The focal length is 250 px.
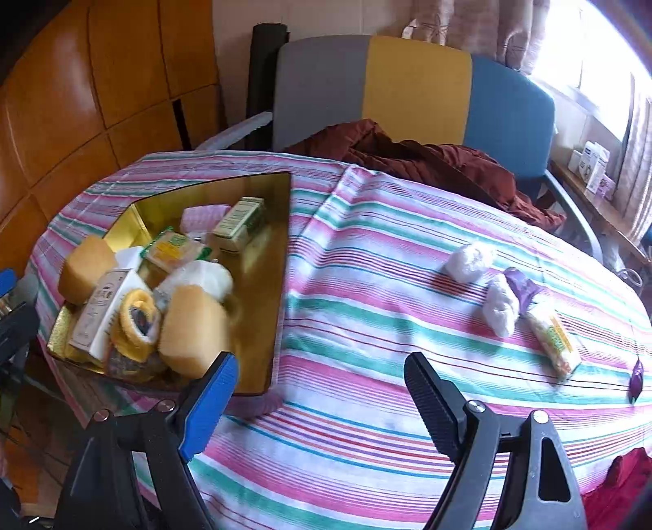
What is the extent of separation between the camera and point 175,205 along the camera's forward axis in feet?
1.067

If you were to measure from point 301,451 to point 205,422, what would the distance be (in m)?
0.106

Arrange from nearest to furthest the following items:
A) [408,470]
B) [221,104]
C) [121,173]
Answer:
[408,470] → [121,173] → [221,104]

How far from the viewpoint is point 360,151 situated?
1.723ft

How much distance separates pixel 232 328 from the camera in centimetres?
22.1

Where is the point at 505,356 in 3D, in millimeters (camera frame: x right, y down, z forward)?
(186, 73, 194)

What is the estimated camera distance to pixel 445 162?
431 millimetres

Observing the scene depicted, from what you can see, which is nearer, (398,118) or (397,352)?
(397,352)

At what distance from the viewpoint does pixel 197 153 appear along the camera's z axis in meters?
0.538

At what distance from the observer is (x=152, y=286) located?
25.5 cm

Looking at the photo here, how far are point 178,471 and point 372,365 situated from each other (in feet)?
0.561

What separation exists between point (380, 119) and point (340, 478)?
0.966 meters

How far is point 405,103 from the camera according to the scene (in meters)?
0.668

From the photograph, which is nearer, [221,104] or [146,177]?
[146,177]

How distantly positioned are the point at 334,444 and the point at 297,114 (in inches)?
41.13

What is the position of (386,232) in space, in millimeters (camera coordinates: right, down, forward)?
(82, -64, 300)

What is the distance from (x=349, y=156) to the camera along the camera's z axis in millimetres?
508

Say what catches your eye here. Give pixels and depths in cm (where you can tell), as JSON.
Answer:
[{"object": "maroon cloth", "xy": [427, 163], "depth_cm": 45.3}, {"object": "gold tin box", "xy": [265, 293], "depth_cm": 24.5}, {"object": "snack pack", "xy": [553, 340]}]
